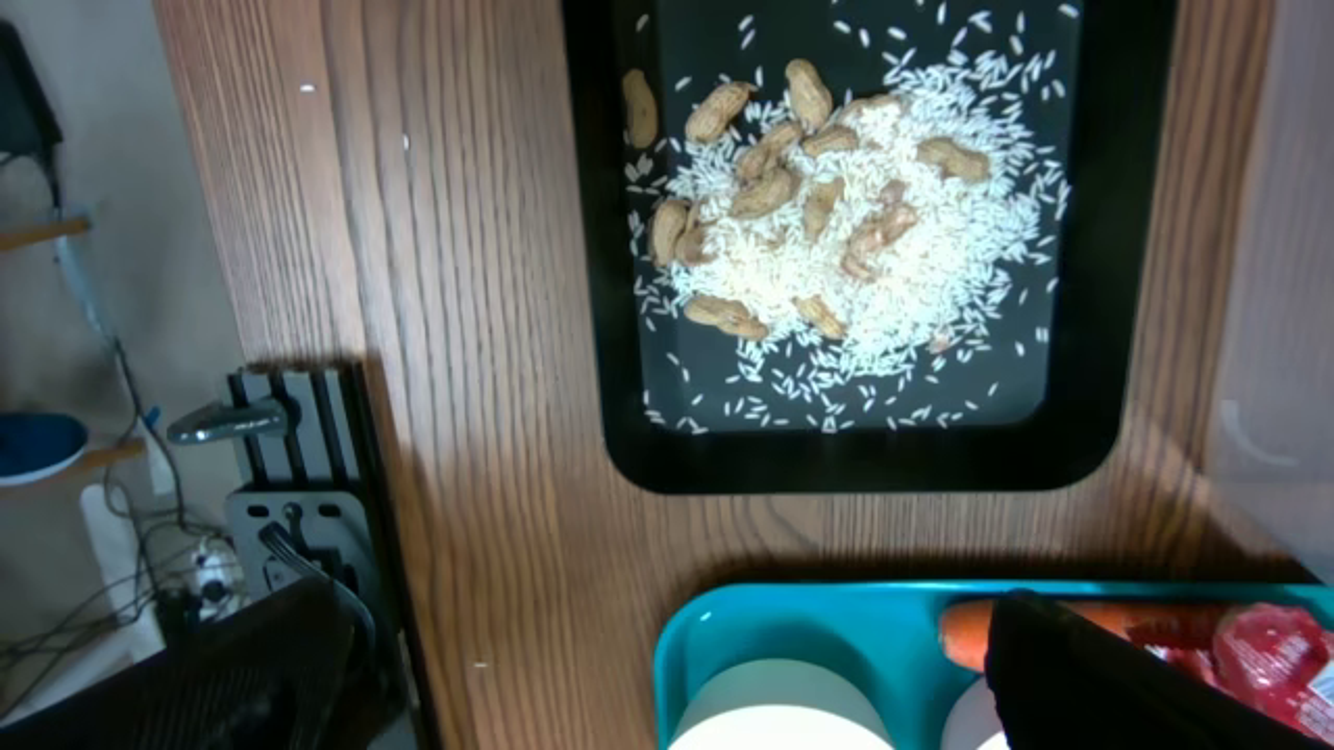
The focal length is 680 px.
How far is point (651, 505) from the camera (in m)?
0.314
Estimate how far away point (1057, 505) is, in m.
0.291
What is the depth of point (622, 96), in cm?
25.7
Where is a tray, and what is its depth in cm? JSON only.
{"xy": [705, 436], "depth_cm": 29.7}
